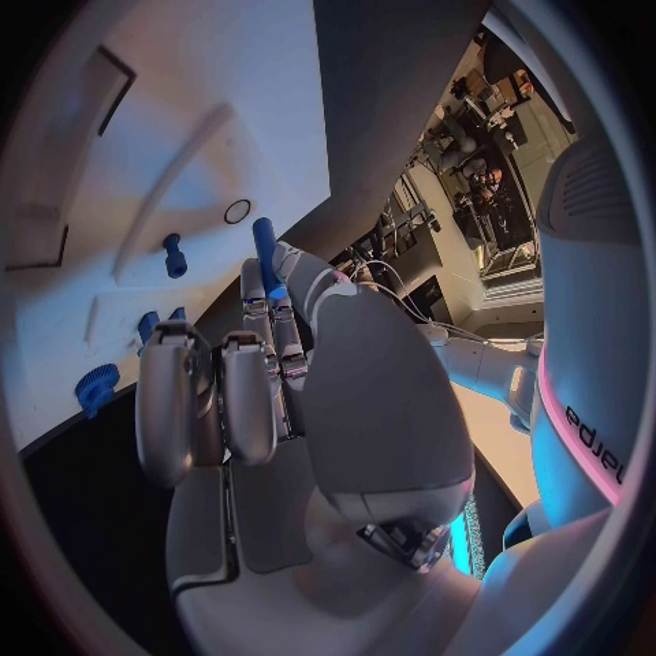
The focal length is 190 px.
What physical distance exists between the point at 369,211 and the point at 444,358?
0.326 meters

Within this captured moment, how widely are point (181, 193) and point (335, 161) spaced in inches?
5.73

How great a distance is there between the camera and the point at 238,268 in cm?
20.6

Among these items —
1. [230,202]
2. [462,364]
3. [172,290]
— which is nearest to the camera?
[230,202]

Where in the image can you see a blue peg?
(267, 257)

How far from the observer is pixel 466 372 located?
0.331 meters

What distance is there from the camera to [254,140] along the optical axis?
80mm

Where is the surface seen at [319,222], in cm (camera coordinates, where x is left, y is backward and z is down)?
(0.6, -27.2, -13.3)

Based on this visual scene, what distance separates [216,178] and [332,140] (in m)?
0.101

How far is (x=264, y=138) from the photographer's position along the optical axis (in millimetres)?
84

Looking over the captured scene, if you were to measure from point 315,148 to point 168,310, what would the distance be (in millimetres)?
182

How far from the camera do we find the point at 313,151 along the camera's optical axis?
4.76 inches

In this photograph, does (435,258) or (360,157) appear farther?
(435,258)

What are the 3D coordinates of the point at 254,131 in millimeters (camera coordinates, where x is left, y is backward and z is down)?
(37, -76, -87)

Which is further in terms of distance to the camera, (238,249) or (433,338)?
(433,338)

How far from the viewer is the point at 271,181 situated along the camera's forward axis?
0.395ft

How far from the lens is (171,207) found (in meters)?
0.072

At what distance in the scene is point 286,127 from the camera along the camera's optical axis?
87 mm
